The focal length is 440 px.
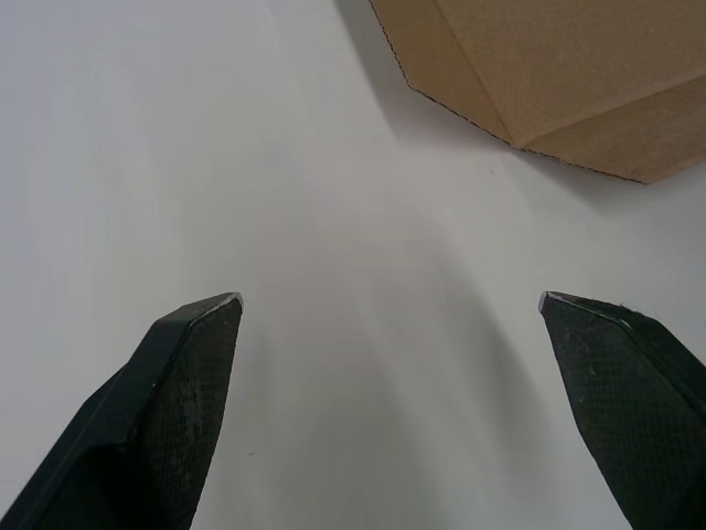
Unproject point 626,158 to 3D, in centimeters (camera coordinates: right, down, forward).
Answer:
(8.3, -3.3, 13.3)

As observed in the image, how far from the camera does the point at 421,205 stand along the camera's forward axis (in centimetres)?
15.5

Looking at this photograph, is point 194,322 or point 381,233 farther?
point 381,233

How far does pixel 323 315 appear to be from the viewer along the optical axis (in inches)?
5.70

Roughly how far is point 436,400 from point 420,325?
0.023 m

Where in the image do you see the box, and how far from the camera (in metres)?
(552, 78), 0.159 metres

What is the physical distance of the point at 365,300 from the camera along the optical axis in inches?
5.73

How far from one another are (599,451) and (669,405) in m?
0.021

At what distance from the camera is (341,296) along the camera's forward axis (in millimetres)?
147

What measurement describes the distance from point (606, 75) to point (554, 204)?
53mm

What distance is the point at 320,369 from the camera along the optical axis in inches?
5.45

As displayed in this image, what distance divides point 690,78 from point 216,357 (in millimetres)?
179

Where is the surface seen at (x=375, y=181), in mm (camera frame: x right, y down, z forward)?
(8, -31, 160)

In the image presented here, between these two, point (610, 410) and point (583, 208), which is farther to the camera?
point (583, 208)

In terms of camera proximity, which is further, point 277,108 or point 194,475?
point 277,108

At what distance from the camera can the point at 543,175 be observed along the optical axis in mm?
154

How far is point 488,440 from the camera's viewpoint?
0.127m

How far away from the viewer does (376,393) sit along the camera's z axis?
0.442ft
